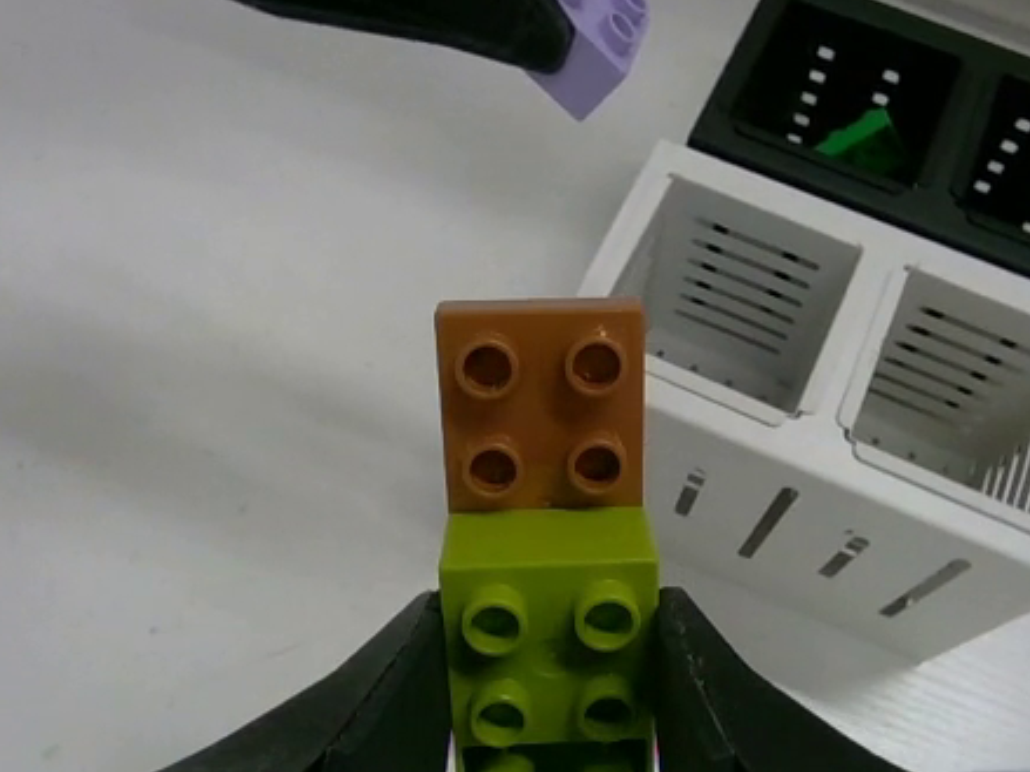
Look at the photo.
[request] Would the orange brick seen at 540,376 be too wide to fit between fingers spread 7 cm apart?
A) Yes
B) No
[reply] B) No
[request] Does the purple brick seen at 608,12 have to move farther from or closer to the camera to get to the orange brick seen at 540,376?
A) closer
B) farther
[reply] A) closer
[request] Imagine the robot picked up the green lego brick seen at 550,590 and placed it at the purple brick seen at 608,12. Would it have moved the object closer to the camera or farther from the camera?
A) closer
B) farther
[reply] B) farther
